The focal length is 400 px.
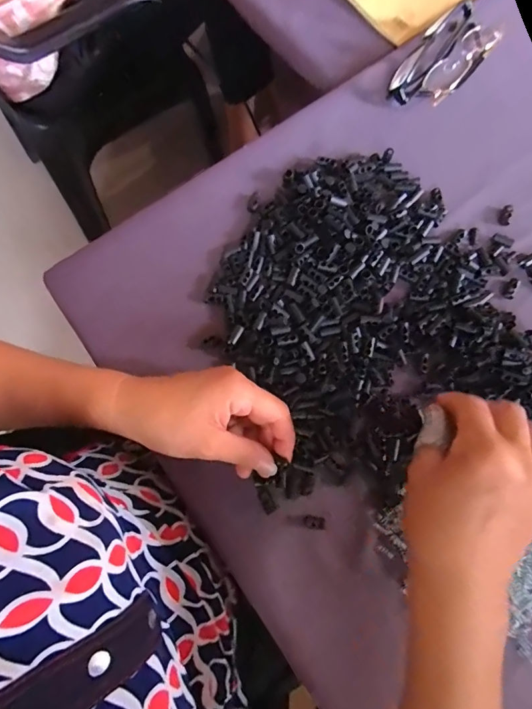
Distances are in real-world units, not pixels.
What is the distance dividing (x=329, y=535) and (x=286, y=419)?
11.3cm

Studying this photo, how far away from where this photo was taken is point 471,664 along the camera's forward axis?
0.207m

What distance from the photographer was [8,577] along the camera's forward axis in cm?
18.8

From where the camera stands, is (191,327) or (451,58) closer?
(191,327)

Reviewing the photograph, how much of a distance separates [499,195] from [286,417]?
31.2 cm

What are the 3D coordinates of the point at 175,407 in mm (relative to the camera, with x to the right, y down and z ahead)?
(-61, 36, 272)

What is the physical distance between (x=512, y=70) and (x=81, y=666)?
2.080ft

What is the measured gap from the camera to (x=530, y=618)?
0.310 metres

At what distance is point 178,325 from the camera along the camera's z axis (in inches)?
14.31

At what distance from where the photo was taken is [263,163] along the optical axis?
1.293 ft

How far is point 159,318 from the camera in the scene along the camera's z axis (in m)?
0.362

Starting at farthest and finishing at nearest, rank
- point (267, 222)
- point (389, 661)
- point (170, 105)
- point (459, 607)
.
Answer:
1. point (170, 105)
2. point (267, 222)
3. point (389, 661)
4. point (459, 607)

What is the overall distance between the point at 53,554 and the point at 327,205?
1.088 ft

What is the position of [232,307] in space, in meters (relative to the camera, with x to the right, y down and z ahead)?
(-0.031, -0.043, 0.365)

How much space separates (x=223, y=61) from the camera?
788 mm

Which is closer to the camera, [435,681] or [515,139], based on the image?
[435,681]

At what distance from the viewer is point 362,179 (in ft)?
1.258

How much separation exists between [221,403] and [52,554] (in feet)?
0.418

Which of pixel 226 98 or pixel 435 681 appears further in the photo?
pixel 226 98

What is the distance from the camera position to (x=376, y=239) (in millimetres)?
365

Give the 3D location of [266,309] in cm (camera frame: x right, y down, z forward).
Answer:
(0.0, -4.0, 35.3)

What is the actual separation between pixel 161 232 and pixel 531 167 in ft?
1.224

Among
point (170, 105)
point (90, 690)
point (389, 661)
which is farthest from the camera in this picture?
point (170, 105)
